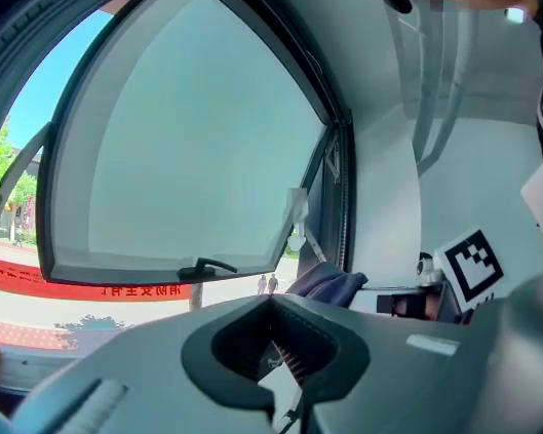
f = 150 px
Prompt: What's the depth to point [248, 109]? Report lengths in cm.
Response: Approximately 39.9 centimeters.

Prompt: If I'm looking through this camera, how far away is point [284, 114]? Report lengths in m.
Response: It's 0.498 meters away.

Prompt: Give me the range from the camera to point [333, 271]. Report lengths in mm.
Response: Looks like 190 millimeters.

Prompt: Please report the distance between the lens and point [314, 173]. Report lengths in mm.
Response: I'd say 675 millimeters.

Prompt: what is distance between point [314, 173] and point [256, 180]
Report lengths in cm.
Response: That's roughly 30.5 centimeters.

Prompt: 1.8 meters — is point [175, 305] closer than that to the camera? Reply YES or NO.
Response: NO

